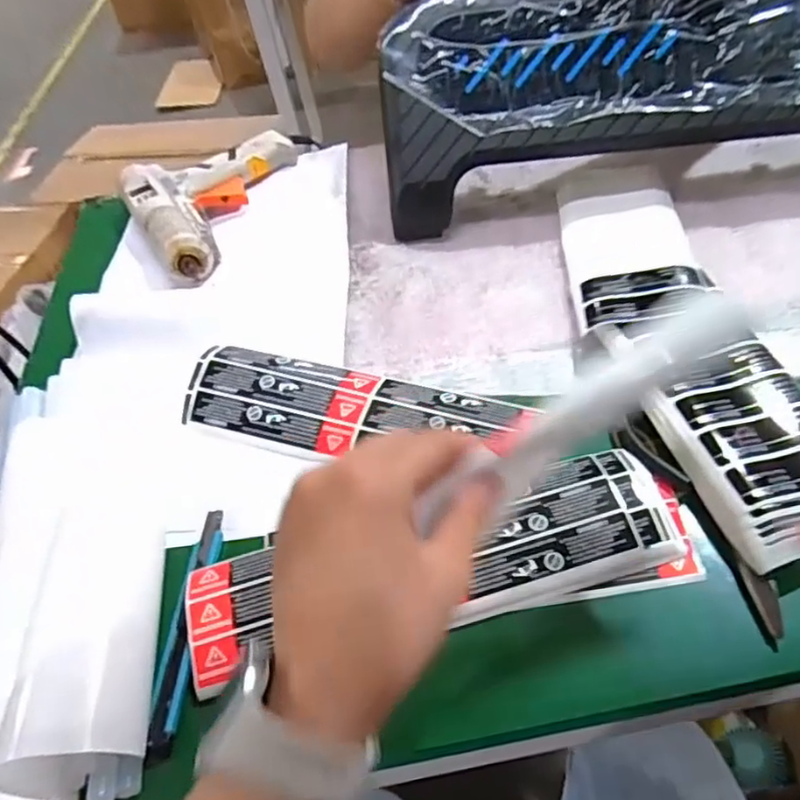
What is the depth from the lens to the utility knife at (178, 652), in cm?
34.5
